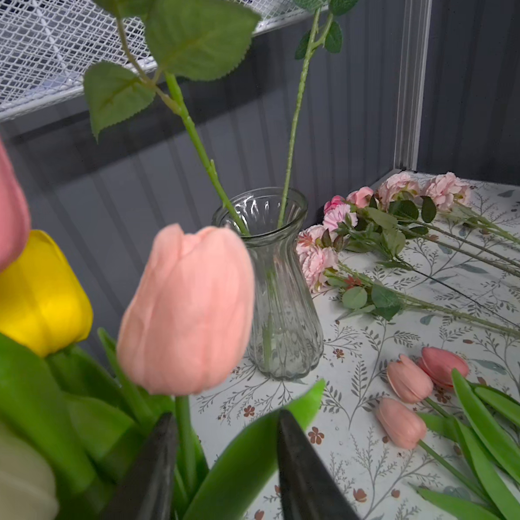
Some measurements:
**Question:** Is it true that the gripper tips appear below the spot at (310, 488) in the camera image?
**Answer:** no

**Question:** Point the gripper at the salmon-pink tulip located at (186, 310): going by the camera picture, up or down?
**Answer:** up

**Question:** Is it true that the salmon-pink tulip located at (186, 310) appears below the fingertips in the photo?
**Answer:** no

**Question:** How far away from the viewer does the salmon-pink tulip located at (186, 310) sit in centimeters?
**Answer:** 6.9 centimetres

